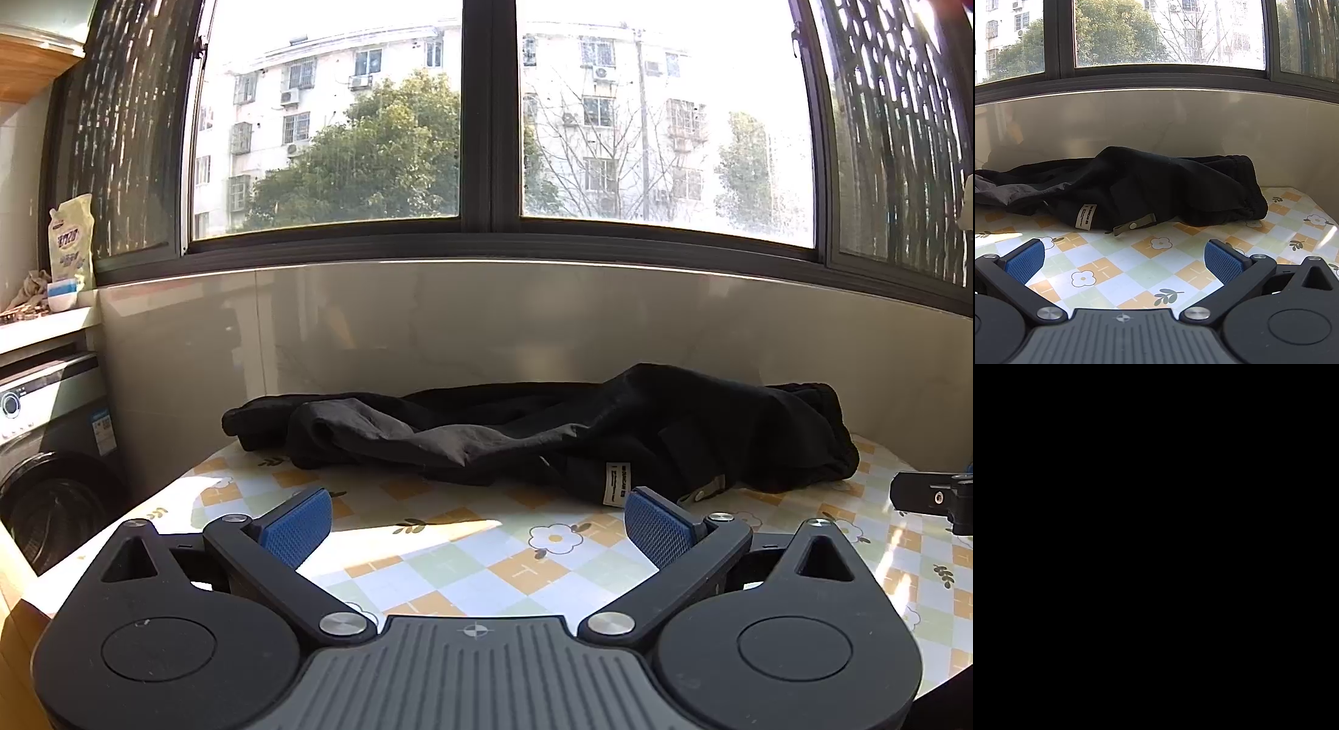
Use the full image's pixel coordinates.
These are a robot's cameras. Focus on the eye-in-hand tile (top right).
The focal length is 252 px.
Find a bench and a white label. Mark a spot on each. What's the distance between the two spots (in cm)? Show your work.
Bench: pixel (1303, 226), depth ≈ 46.0 cm
White label: pixel (1084, 216), depth ≈ 51.8 cm
Gap across the image ≈ 49.6 cm
Depth gap = 51.8 - 46.0 = 5.8 cm
Straight-line distance = √(gap across the image² + depth gap²) = √(49.6² + 5.8²) = 49.9 cm
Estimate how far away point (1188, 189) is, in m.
0.48
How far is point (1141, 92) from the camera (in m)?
0.65
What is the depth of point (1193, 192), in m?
0.47
